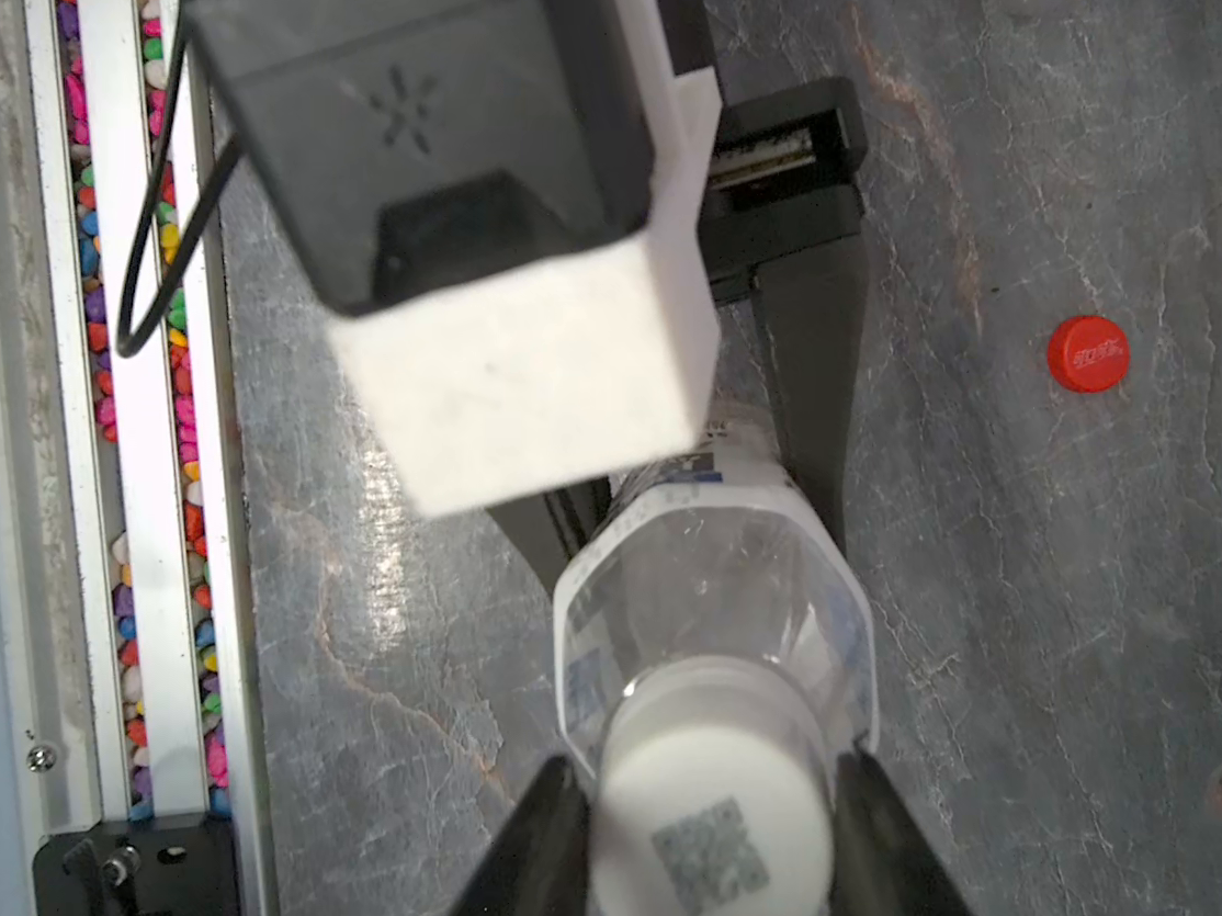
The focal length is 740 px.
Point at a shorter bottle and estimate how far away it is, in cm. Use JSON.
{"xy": [730, 829], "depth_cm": 8.7}
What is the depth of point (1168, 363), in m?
0.31
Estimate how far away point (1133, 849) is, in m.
0.32
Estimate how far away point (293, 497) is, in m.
0.29
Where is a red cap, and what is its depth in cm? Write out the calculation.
Pixel: (1087, 350)
Edge pixels: (1047, 353), (1129, 353)
Size in the image = 1129 - 1047 = 82 px
Physical size ~ 3.2 cm
Distance from the camera = focal length * physical size / size in the image = 740 * 3.2 / 82 = 28.9 cm
